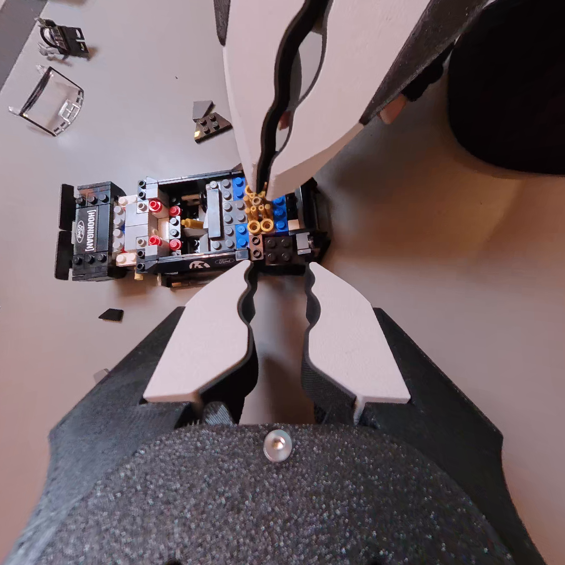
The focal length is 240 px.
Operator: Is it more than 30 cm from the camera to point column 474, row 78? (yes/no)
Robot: no
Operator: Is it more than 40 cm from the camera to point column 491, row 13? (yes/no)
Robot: no
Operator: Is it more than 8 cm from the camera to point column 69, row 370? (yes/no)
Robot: yes
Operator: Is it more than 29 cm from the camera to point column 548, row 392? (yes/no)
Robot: no
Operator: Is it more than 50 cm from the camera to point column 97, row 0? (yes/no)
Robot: no
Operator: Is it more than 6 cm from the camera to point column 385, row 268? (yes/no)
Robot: yes
